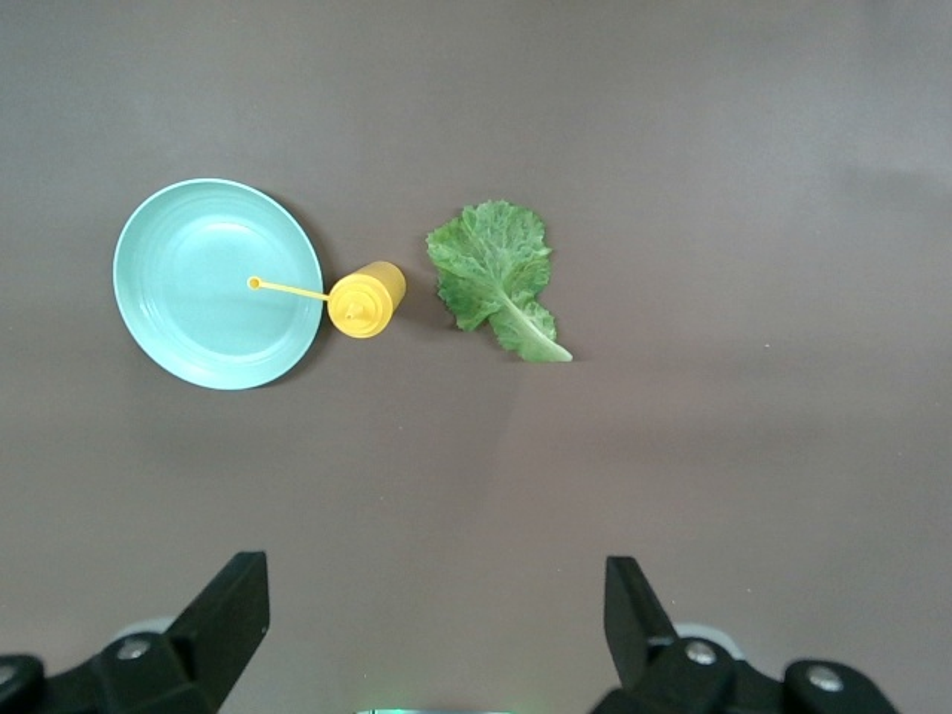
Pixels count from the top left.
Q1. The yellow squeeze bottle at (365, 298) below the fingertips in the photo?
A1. no

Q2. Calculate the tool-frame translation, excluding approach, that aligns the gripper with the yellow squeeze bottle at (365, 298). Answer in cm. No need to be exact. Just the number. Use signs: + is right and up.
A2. (-7, 7)

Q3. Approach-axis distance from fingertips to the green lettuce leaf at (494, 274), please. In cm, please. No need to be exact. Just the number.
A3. 39

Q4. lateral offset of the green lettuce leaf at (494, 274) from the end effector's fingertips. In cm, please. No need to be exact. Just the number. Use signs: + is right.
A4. 3

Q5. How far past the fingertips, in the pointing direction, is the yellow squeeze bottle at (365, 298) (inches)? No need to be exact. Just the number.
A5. 10

